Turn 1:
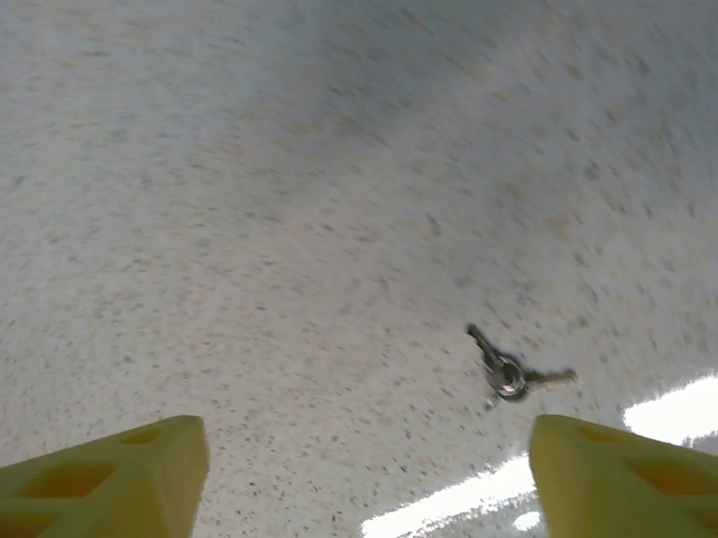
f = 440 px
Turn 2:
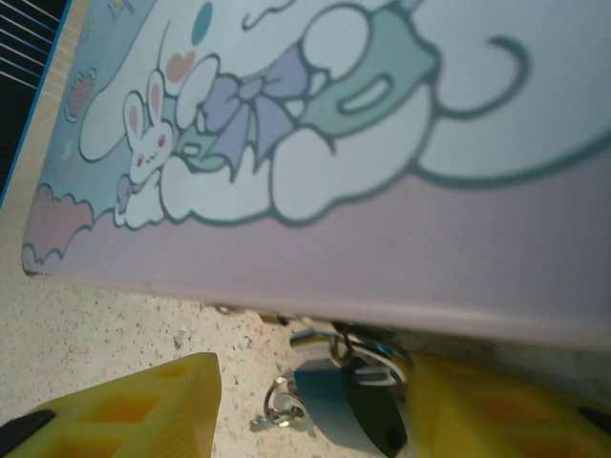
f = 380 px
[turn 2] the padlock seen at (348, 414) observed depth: 8.8cm.
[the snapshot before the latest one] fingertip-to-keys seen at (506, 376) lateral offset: 5.6cm right.
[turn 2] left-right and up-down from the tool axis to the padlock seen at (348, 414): 0.9cm right and 0.6cm down.
